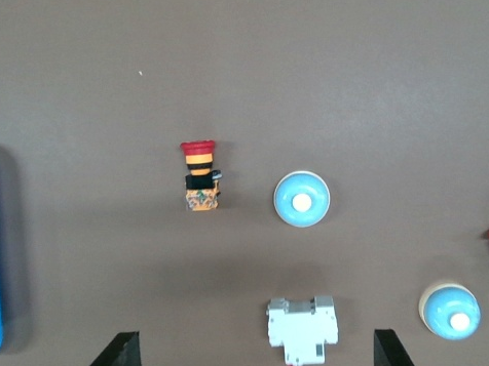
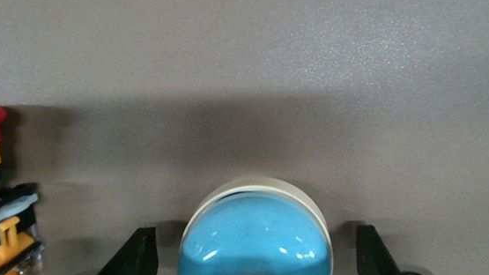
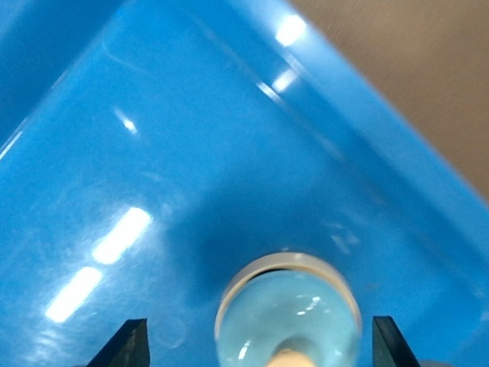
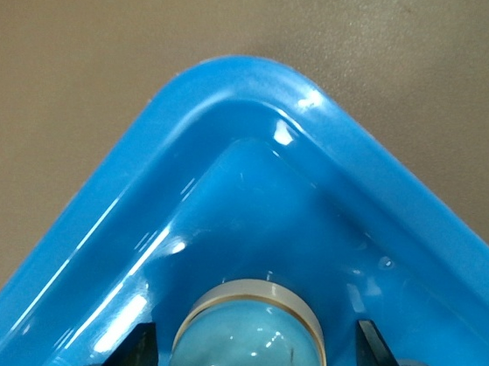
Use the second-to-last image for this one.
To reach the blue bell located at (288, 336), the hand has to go right.
